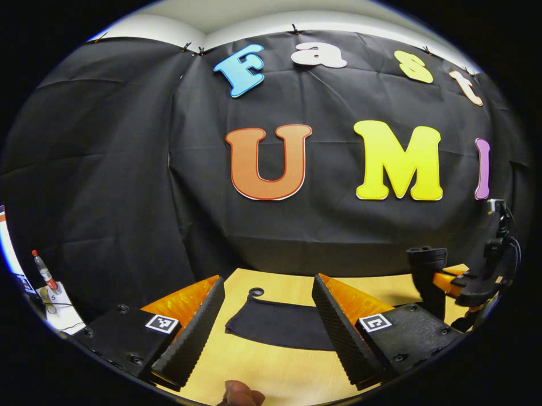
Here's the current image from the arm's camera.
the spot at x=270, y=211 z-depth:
64.0 centimetres
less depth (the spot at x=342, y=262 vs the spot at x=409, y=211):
the spot at x=409, y=211
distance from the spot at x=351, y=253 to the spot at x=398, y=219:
22.1 centimetres
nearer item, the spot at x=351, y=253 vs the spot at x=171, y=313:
the spot at x=171, y=313
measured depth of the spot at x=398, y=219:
51.3 centimetres
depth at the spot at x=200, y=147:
70.3 centimetres
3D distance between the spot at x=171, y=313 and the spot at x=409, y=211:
68.6 centimetres
